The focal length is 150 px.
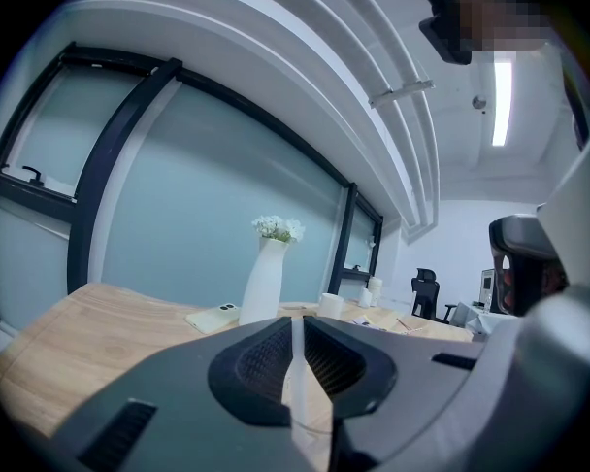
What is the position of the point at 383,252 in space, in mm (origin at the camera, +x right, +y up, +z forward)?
(1194, -209, 1782)

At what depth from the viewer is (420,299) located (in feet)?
4.868

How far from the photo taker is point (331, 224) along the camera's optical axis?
4.256 ft

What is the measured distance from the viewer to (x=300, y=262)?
108.3cm

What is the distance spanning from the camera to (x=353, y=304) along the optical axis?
78.9 centimetres

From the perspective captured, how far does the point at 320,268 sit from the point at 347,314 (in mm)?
644

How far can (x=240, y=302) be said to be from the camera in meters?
0.791

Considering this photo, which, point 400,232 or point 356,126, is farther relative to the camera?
point 400,232

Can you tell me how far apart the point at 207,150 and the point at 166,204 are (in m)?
0.348

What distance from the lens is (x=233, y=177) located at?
740mm

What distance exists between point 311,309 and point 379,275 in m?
1.566

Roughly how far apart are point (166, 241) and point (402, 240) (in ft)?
8.679

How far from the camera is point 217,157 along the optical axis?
2.217ft

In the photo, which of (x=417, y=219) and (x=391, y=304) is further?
(x=417, y=219)

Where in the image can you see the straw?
[297,379]

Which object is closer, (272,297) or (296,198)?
(272,297)

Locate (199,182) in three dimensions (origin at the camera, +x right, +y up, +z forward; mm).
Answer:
(-477, 274, 630)

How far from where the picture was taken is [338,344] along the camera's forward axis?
0.063 metres
